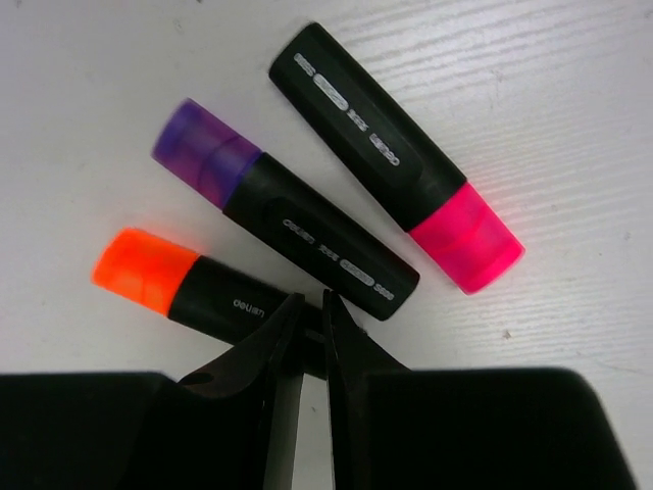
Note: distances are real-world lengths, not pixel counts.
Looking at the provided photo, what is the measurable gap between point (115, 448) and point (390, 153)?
11.2cm

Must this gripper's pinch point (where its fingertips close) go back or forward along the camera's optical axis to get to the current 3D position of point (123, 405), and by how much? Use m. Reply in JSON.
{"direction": "back", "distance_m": 0.110}

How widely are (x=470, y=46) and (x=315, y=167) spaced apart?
0.218 feet

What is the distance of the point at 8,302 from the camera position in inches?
7.08

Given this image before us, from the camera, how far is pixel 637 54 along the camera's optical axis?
12.9 cm

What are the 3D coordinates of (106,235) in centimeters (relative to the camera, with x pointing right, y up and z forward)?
(-9.2, 0.5, 16.6)

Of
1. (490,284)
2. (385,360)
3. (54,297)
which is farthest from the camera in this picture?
(54,297)

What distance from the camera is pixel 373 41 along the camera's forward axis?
0.447 feet

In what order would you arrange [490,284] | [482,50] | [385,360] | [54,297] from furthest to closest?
[54,297]
[490,284]
[482,50]
[385,360]

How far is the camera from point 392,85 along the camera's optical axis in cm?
13.9

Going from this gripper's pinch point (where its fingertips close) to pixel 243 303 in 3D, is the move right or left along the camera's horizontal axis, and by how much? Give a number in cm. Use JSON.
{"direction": "left", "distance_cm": 2.7}

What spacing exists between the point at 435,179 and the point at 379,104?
0.098ft

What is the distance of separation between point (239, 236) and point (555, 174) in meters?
0.12

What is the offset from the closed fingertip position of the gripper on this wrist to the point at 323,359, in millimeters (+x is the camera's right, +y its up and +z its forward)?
(3, -24, 5)

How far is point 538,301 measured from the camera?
0.15 m

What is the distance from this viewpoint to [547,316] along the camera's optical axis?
0.15 meters

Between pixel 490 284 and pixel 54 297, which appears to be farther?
pixel 54 297

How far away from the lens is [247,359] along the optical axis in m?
0.09

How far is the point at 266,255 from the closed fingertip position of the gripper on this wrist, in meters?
0.03

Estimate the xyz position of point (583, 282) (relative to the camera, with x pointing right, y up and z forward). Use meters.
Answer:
(0.095, -0.013, 0.150)

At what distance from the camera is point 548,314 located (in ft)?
0.51

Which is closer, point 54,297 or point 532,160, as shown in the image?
point 532,160

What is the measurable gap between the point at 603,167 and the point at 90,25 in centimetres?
19.0

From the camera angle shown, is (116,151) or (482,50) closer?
(482,50)

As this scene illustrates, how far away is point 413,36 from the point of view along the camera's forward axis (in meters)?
0.14

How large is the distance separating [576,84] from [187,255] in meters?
0.15

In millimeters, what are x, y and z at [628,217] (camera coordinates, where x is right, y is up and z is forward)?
(107, 11, 142)
